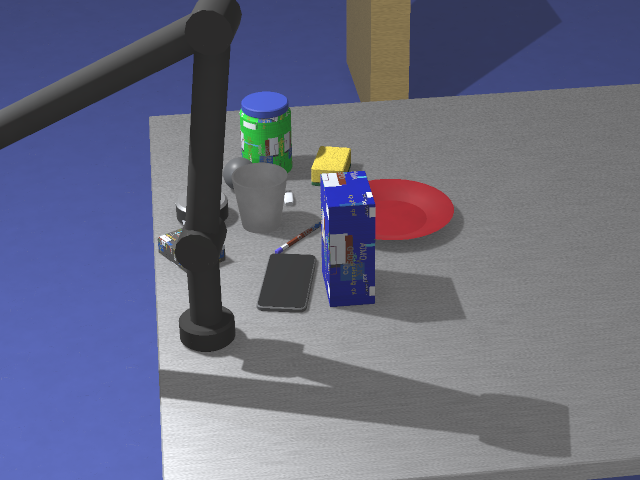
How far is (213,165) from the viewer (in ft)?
5.946

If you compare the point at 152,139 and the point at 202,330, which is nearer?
the point at 202,330

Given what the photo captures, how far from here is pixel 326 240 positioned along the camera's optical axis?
202.0 centimetres

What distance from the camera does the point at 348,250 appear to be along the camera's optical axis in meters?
1.994

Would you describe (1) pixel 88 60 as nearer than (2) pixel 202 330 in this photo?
No

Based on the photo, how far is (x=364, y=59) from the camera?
13.604 ft

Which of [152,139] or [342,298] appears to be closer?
[342,298]

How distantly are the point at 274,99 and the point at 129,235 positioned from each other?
136.3cm

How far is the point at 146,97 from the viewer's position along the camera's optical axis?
14.329 feet

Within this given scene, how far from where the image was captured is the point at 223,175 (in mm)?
2337

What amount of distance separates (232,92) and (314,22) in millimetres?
635

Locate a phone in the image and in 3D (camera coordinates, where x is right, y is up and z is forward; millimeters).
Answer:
(286, 283), at (-50, -65, 2084)

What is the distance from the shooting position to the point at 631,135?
2.510 meters

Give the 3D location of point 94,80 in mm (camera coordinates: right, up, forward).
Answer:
(-286, 202, 1758)

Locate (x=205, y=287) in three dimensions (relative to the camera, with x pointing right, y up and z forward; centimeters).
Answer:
(-15.8, -6.5, 190.8)

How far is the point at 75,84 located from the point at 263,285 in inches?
18.50

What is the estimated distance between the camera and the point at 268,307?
2.030 metres

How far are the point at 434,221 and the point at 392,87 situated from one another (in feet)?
6.179

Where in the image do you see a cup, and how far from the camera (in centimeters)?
[260,196], 218.1 centimeters
